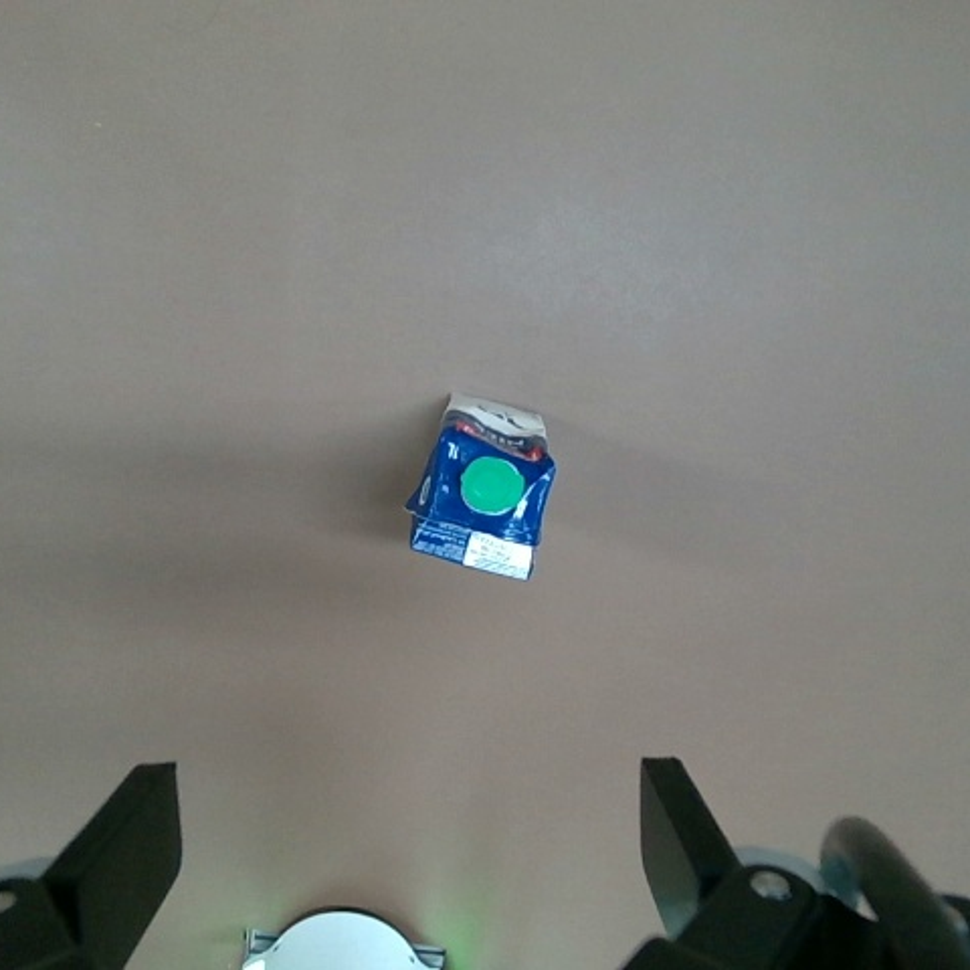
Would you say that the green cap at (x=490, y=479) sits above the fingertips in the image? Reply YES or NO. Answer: YES.
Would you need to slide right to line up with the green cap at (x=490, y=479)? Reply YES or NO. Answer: YES.
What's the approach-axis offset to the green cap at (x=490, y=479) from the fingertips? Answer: 28.1 cm or so.
